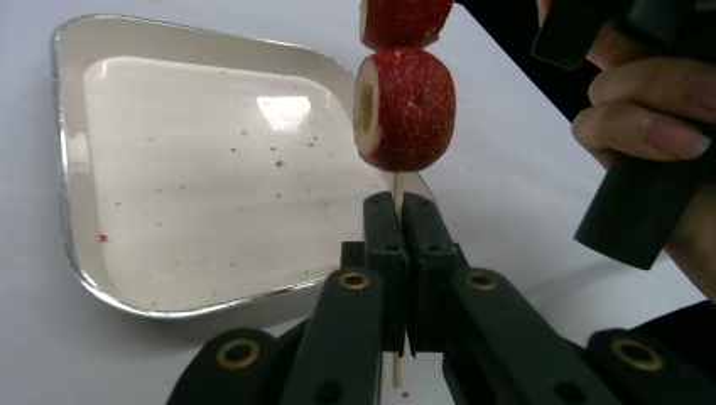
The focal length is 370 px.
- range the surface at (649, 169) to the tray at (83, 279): 17.5 cm
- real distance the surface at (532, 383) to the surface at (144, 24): 21.0 cm
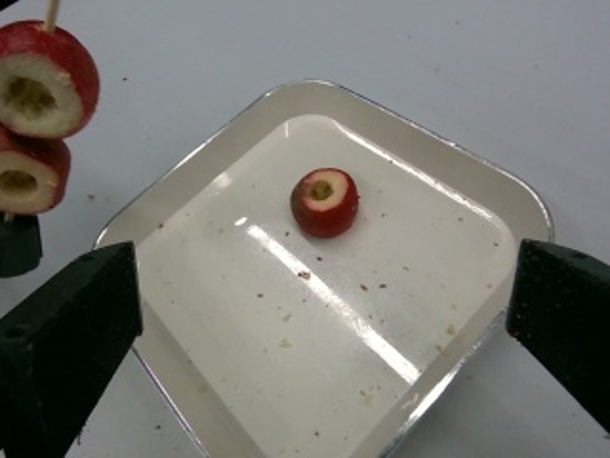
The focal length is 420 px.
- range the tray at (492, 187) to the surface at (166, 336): 14.8 cm
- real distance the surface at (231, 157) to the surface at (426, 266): 11.2 cm
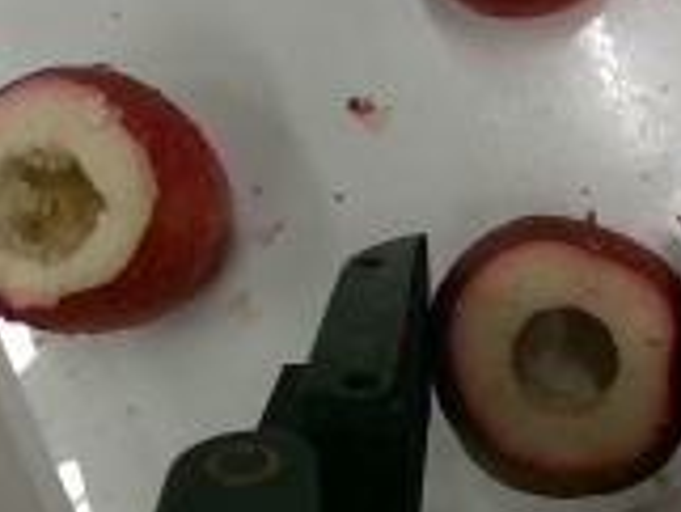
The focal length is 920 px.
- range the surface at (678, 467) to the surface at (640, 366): 3.8 cm
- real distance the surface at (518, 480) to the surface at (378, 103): 5.4 cm
